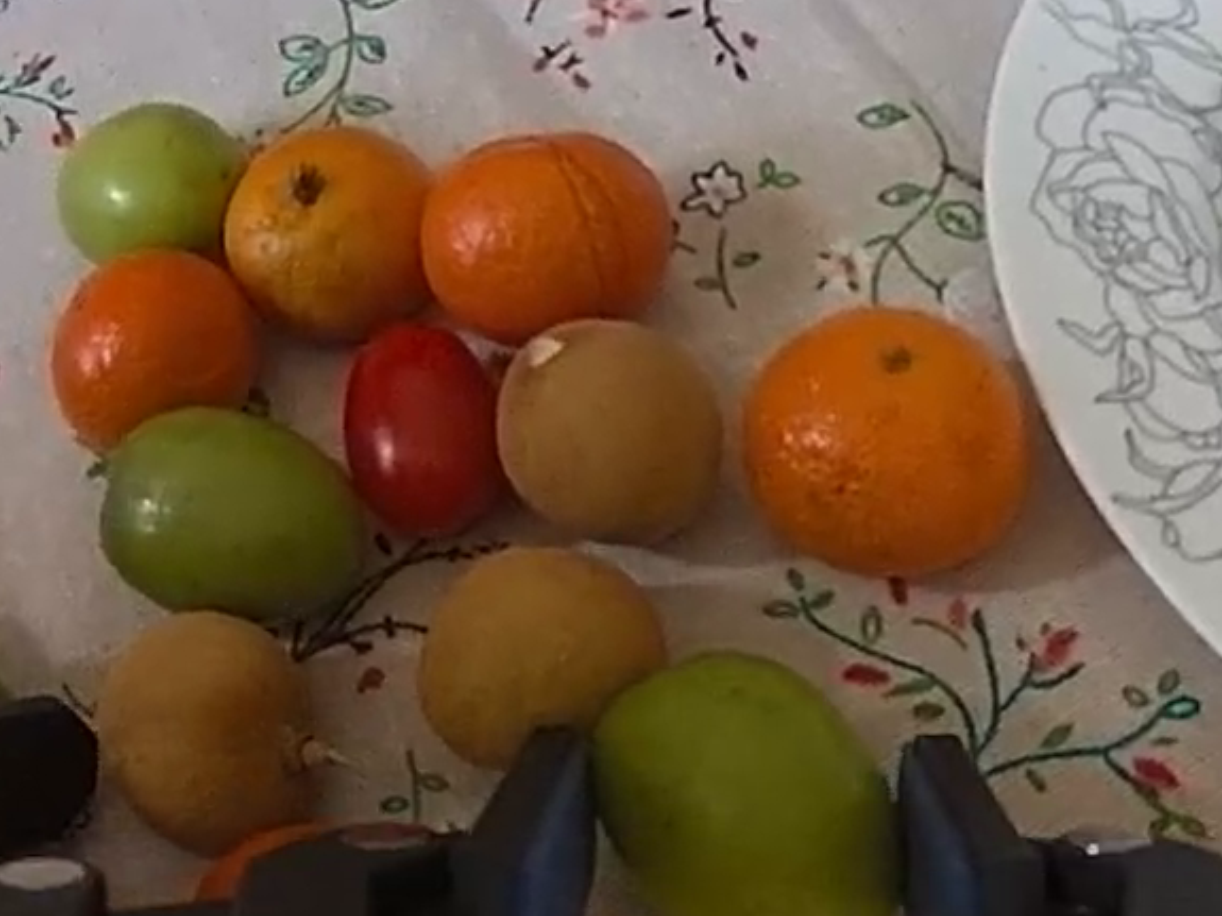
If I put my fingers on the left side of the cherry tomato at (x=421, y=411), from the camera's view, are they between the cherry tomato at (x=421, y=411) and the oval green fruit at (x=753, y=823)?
no
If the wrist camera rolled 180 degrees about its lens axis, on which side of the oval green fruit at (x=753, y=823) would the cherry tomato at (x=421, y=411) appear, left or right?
right
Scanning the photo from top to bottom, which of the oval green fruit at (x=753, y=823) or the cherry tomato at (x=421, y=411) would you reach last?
the oval green fruit
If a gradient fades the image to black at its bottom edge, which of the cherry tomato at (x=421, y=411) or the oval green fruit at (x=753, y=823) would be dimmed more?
the oval green fruit
